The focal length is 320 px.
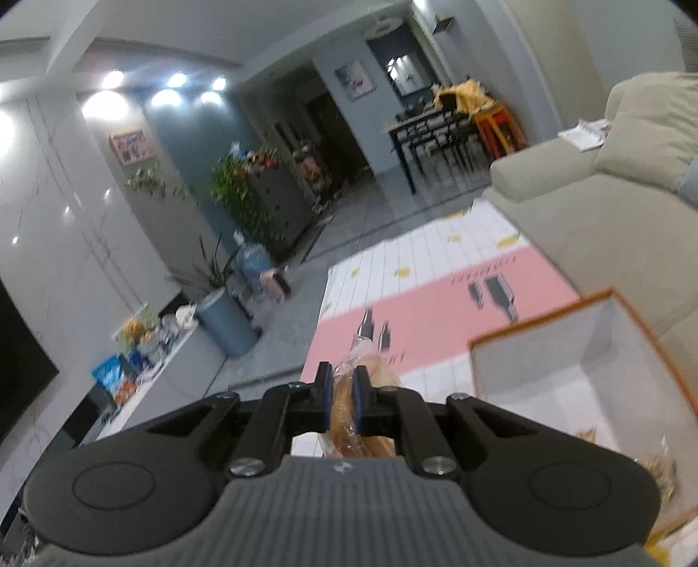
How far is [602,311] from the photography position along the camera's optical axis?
0.320m

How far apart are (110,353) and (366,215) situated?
264.7cm

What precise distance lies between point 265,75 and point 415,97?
2.346m

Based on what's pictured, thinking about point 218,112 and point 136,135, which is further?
point 218,112

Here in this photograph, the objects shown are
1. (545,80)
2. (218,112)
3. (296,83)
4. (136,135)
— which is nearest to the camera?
(545,80)

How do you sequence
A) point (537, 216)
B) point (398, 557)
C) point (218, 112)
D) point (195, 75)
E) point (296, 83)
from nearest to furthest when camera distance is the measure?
point (398, 557) < point (537, 216) < point (195, 75) < point (218, 112) < point (296, 83)

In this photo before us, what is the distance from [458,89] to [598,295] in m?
2.941

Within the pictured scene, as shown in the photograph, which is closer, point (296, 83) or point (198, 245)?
point (198, 245)

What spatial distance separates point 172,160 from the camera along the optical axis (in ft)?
7.797

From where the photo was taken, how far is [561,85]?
1.680m

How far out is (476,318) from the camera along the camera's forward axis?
573 mm

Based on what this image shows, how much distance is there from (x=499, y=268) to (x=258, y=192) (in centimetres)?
278.4

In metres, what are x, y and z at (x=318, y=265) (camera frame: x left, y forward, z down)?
(0.221, 2.629, -0.235)

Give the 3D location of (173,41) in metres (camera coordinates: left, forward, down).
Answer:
(1.647, 2.095, -2.426)

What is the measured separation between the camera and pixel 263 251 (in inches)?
109.19

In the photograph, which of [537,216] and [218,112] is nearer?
[537,216]

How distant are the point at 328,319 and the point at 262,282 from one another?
5.116 feet

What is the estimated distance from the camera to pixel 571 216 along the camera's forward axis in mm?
675

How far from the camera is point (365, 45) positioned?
388.4cm

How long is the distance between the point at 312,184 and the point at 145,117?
10.873 feet

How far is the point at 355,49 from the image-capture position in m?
3.934

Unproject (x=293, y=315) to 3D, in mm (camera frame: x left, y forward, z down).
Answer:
(322, 2017, 133)

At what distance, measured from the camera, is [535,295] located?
1.762ft
